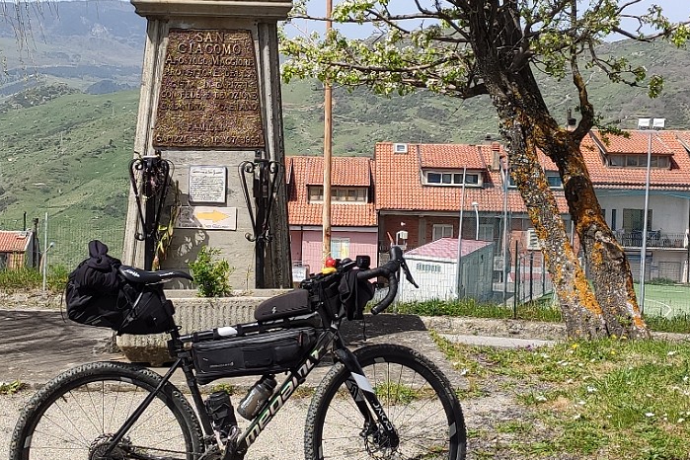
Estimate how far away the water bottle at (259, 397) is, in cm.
480.1
